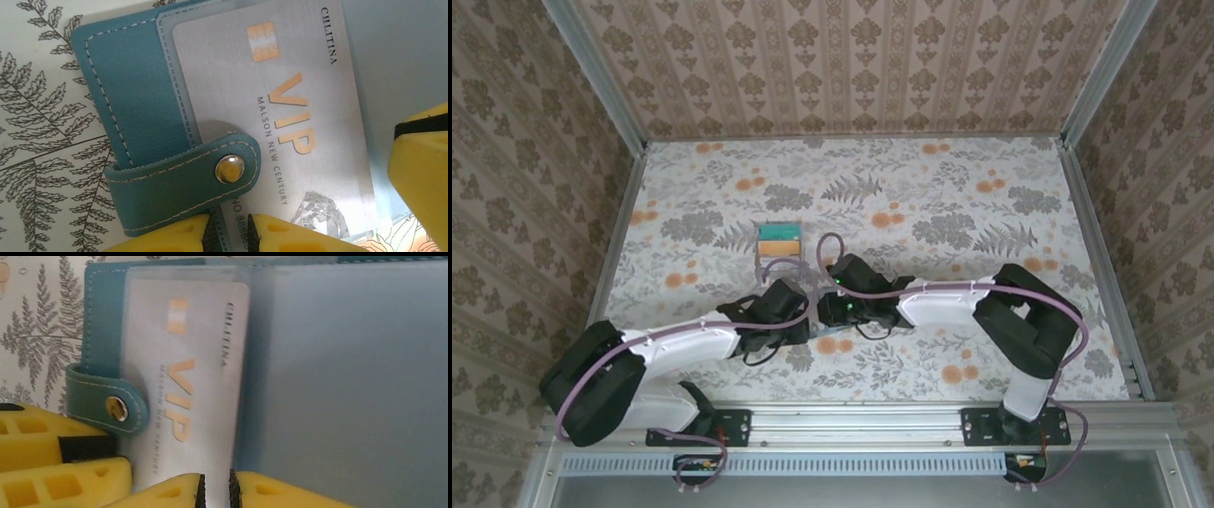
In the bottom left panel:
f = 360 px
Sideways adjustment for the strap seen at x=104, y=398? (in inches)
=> For the strap seen at x=104, y=398: 1.6 inches to the left.
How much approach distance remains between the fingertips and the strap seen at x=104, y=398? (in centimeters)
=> Something like 4.3 centimeters.
